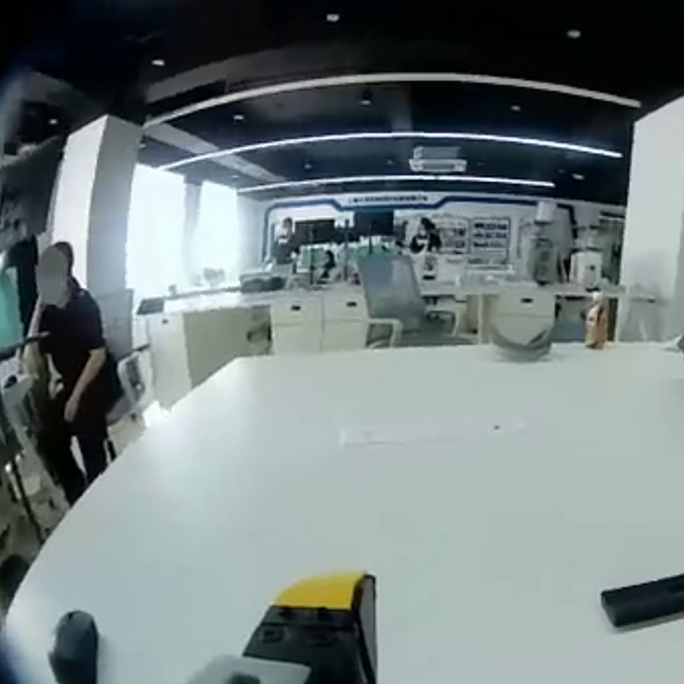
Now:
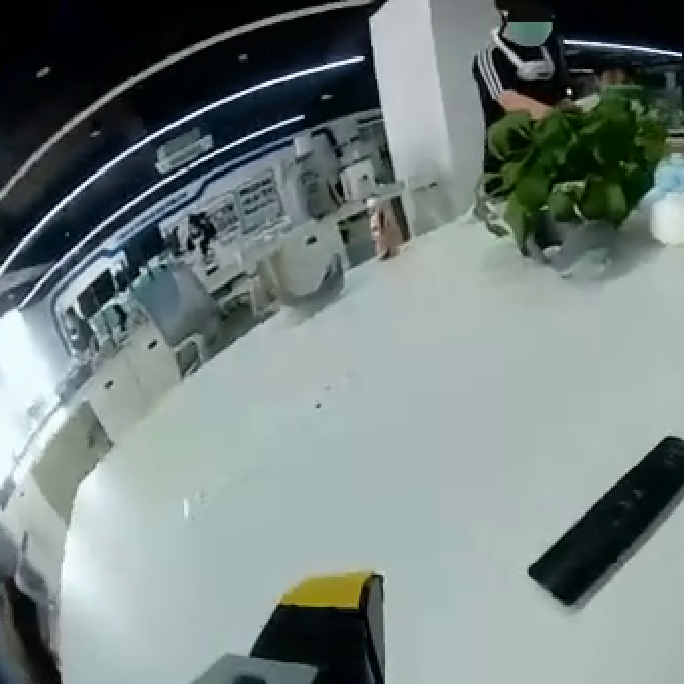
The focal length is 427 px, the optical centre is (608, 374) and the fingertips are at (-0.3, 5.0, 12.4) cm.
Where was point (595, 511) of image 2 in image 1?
[667, 581]
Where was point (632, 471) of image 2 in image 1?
out of view
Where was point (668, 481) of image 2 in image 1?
out of view
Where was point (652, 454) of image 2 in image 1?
out of view
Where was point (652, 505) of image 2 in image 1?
out of view
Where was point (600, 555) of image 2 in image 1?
[657, 608]
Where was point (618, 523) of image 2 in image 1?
[682, 595]
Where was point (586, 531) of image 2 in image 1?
[654, 590]
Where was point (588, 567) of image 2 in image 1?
[644, 612]
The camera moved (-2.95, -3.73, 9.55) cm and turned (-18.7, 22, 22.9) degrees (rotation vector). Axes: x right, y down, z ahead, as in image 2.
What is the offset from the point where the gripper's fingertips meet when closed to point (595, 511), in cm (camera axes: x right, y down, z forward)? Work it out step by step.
Match in image 1: (667, 581)
Lens distortion: too large to triangulate
Depth by eye ≈ 27.3 cm
Right of the camera ≈ -0.9 cm
Down from the camera ≈ 9.1 cm
From the fingertips = (right, down, depth) − fingertips = (-0.9, 9.1, 27.3) − (-0.3, 5.0, 12.4) = (-0.6, 4.1, 14.9) cm
Between the fingers? no
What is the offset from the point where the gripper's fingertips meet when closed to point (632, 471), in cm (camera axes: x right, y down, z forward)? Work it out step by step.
Match in image 1: out of view, so can't triangulate
Depth by eye ≈ 30.0 cm
Right of the camera = (x − centre x) × depth ÷ focal length = (632 − 608) × 30.0 ÷ 427 = 1.7 cm
Down from the camera = (y − centre y) × depth ÷ focal length = (471 − 374) × 30.0 ÷ 427 = 6.8 cm
From the fingertips = (right, down, depth) − fingertips = (1.7, 6.8, 30.0) − (-0.3, 5.0, 12.4) = (2.0, 1.8, 17.6) cm
Between the fingers? no
